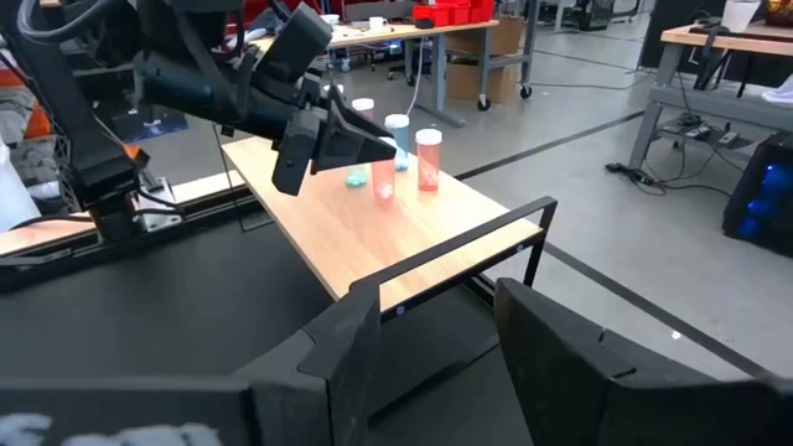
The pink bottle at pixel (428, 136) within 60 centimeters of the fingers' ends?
yes
